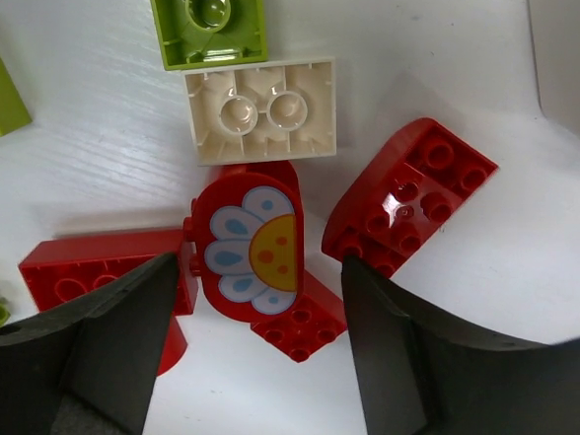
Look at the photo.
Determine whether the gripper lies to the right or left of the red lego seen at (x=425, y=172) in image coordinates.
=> left
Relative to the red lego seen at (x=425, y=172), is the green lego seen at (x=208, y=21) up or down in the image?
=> up
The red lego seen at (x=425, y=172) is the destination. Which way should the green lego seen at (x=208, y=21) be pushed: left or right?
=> right
